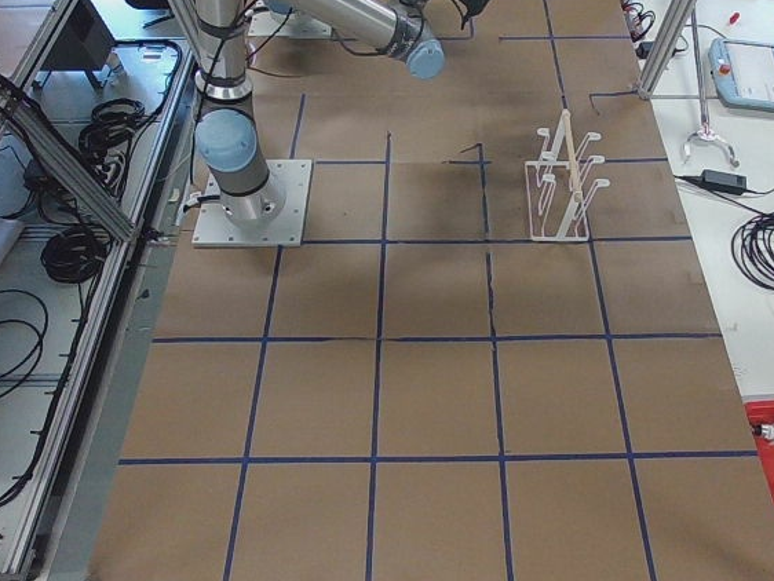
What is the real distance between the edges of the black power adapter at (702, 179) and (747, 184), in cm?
11.9
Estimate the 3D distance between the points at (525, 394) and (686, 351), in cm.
34.7
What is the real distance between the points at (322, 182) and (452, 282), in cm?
42.4
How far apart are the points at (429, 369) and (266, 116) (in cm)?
83.8
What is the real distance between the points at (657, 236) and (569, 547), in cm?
69.4
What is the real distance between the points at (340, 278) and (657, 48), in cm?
97.3
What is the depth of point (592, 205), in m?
1.221
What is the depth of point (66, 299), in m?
1.847
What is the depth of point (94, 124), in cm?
222.9
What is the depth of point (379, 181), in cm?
126.8
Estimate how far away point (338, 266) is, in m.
1.149
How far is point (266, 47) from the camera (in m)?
1.478
